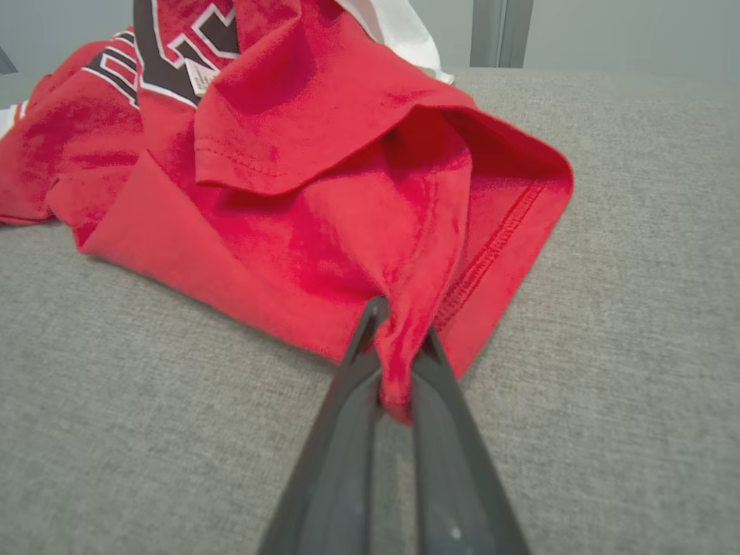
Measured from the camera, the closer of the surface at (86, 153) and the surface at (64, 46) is the surface at (86, 153).
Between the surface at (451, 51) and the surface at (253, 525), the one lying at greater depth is the surface at (451, 51).
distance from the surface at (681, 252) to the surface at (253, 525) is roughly 0.16 m
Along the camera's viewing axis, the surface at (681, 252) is 0.13 m out.
